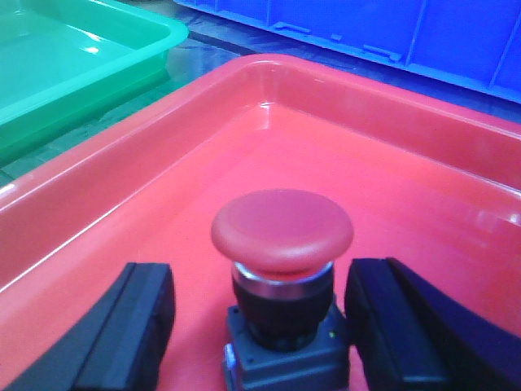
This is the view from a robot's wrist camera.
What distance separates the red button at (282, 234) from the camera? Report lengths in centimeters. 9.7 cm
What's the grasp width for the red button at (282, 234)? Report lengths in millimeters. 36 mm
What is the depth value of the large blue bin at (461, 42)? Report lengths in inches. 11.7 in
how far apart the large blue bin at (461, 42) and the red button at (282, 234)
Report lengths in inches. 10.7 in
